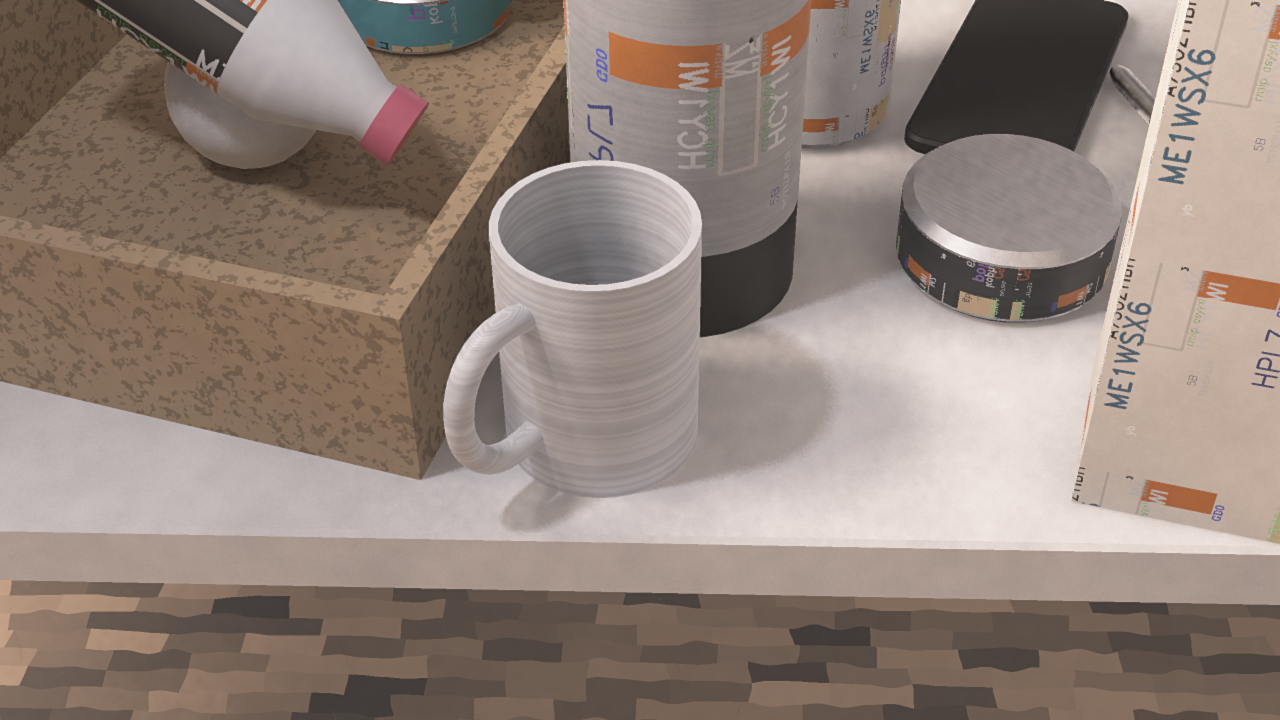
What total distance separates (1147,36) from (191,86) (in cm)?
44.3

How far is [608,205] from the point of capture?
0.594 m

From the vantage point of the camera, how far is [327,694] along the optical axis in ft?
5.240

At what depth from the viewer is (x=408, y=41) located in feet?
2.601

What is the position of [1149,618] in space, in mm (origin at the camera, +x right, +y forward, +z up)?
(493, 1655, -250)

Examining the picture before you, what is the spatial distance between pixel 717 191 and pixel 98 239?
0.216 metres

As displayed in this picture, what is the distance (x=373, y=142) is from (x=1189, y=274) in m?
0.312

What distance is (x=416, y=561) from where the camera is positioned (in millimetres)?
594

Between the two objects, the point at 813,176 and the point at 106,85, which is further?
the point at 106,85

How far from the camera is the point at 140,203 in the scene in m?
0.720

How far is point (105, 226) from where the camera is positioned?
2.325 feet

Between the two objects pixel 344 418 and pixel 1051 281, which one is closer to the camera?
pixel 344 418

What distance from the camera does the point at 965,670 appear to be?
5.287ft

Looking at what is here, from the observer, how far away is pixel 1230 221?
501 mm

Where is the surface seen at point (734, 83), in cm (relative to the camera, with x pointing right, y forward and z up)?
(3.2, 58.4, 9.4)

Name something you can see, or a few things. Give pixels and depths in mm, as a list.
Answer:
- bottle (277, 63): 640 mm
- mug (588, 344): 549 mm

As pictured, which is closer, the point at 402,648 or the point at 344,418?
the point at 344,418

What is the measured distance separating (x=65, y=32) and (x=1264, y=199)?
530mm
